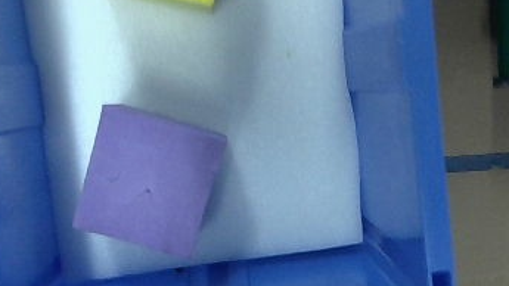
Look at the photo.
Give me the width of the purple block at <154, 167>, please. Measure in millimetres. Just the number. 48
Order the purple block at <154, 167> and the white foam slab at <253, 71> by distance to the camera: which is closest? purple block
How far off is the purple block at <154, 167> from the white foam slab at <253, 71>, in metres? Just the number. 0.073
